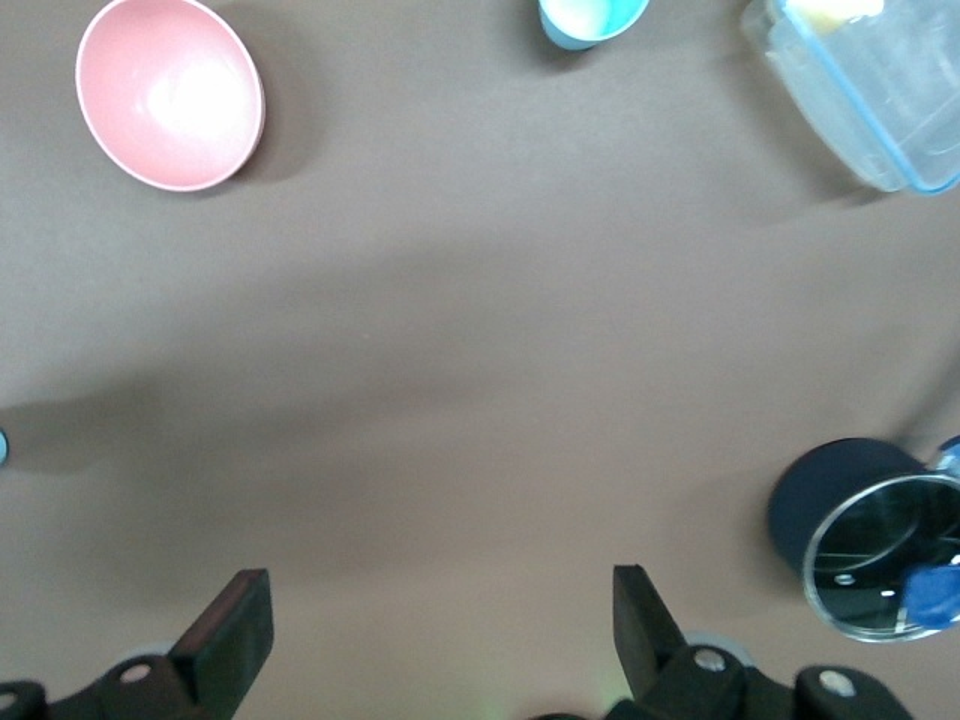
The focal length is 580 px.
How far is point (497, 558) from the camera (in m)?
0.607
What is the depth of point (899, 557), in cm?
56.2
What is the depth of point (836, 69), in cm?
40.5
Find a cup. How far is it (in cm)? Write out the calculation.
Pixel: (575, 23)
Opposite edges: (543, 25), (630, 25)
Apparent size = 630 - 543 = 87 px
True size ≈ 6.3 cm
Distance = focal length * true size / apparent size = 580 * 6.3 / 87 = 42.0 cm
